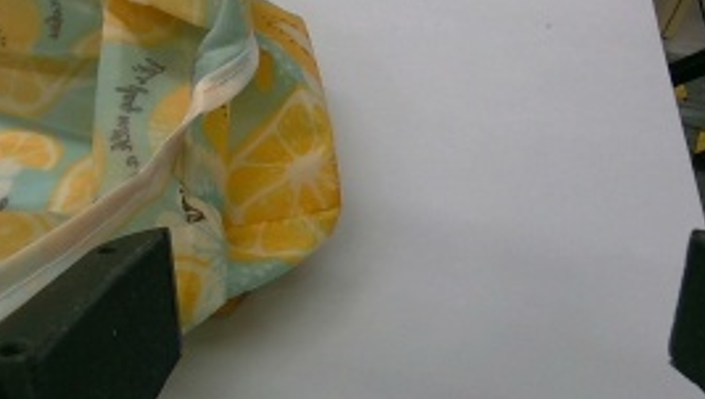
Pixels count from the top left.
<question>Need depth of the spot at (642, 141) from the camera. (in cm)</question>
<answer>23.0 cm</answer>
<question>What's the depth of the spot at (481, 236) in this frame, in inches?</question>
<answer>7.6 in</answer>
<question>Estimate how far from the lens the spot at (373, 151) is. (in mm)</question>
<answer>216 mm</answer>
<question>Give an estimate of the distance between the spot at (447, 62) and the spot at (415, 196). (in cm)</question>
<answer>8.3 cm</answer>
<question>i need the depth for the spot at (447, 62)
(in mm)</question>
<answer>256 mm</answer>
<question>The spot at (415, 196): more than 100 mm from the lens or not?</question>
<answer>yes</answer>
